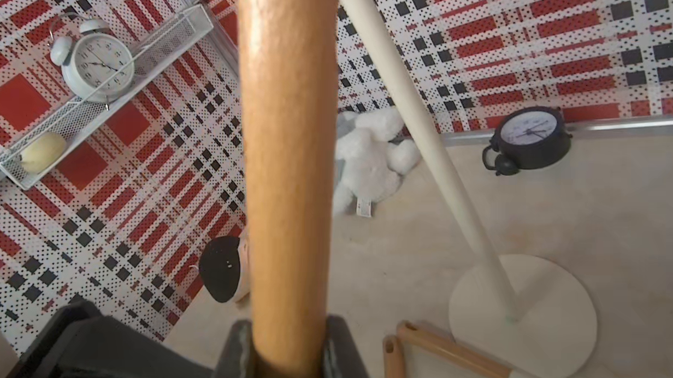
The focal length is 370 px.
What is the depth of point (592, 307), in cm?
36.5
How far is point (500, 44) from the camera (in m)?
0.566
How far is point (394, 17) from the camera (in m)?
0.630
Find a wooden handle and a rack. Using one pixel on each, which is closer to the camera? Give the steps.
Wooden handle: at (436, 344), depth ~ 40.8 cm
Rack: at (79, 117), depth ~ 63.0 cm
Depths: 40.8 < 63.0
Closer to the camera: wooden handle
